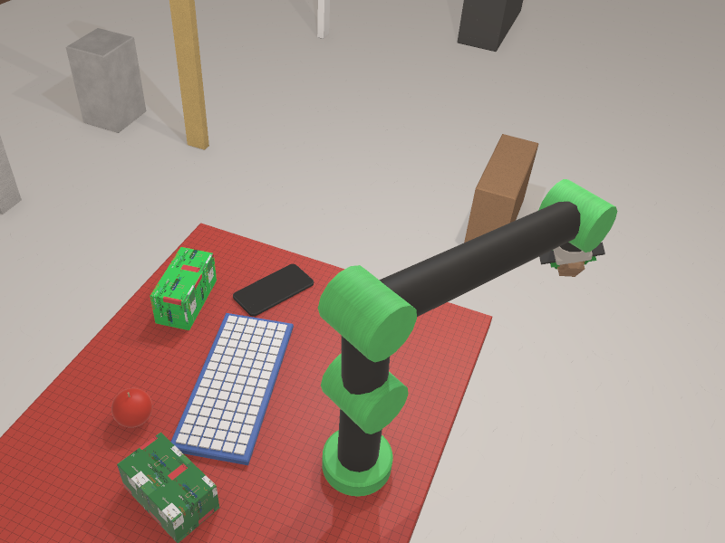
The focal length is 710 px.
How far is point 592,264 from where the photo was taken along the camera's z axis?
2490 mm

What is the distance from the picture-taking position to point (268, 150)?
2.88 meters

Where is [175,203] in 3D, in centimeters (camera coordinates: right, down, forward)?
(-68.3, -25.0, 260.0)

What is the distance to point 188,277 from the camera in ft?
4.32

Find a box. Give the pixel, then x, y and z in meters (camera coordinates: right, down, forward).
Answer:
[184, 288], at (-0.324, 0.031, 1.297)

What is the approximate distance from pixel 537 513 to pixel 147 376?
106.6 cm

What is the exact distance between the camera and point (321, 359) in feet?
4.23

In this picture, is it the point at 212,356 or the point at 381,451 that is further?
the point at 212,356

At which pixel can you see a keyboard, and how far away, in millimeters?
(233, 389), 1209 millimeters

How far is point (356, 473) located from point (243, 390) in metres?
0.26

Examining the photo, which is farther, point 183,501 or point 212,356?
point 212,356

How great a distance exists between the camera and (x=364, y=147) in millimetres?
2941

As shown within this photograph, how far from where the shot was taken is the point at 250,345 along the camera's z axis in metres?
1.28

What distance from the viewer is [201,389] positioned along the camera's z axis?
3.953ft

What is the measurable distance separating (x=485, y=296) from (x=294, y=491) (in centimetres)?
136.9

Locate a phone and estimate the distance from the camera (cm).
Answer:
[273, 290], 140.2 cm

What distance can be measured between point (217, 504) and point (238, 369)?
0.26 m

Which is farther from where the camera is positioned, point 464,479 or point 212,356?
point 464,479

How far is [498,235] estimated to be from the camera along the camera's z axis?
3.298 ft

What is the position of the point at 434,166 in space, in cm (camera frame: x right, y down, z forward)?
(29.0, -42.2, 287.1)
